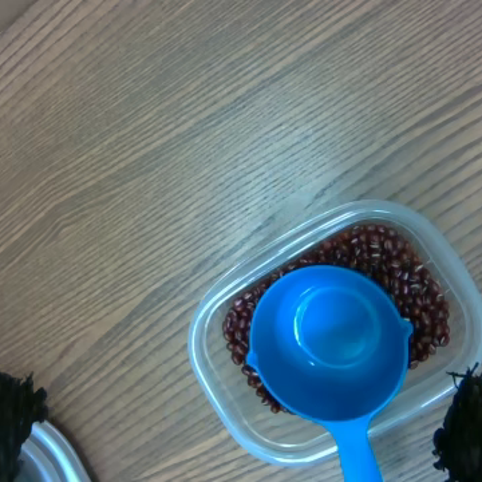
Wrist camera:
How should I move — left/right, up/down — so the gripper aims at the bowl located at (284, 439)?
Approximately 2.4 cm right and 14.6 cm down.
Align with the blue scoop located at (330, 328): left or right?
That's right.
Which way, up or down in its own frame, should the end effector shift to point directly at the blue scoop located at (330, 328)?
Move down.
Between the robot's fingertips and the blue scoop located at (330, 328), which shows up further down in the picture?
The robot's fingertips are further down in the picture.
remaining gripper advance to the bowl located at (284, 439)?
11.4 cm along the approach axis.
